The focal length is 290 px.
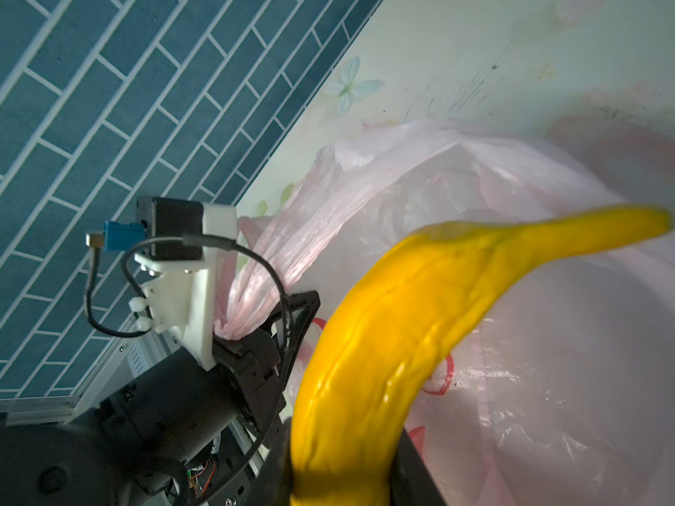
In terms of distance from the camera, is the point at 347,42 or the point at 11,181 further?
the point at 347,42

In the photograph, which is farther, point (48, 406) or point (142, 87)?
point (48, 406)

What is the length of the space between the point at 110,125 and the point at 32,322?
1.120 ft

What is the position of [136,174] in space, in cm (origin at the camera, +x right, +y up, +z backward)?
(-32.4, 11.7, -47.3)

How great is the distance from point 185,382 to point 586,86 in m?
0.502

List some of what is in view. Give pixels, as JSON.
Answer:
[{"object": "plastic bag", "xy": [567, 353]}, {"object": "long yellow banana", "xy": [388, 329]}]

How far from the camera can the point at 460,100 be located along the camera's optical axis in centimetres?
42.9

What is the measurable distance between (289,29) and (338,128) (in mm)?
166

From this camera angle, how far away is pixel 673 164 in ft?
0.961

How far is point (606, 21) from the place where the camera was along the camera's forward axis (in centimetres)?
37.2

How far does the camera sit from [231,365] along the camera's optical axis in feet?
0.529

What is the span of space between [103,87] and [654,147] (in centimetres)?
65.6

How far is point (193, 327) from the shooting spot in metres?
0.170

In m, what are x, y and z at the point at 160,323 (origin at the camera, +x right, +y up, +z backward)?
(-0.106, -0.040, -0.173)

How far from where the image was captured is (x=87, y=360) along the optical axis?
22.79 inches

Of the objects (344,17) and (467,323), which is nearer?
(467,323)

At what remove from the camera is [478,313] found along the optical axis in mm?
68

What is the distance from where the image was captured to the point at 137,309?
0.172 metres
